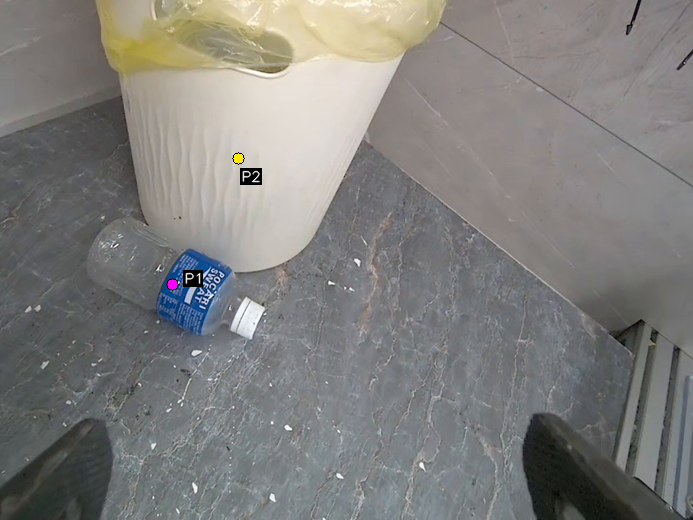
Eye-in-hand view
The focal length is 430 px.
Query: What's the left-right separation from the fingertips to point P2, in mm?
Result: Left 60mm.
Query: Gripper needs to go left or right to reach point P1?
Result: Left.
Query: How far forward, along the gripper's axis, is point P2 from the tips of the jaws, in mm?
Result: Approximately 251mm.
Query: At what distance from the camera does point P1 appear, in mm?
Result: Approximately 370mm.
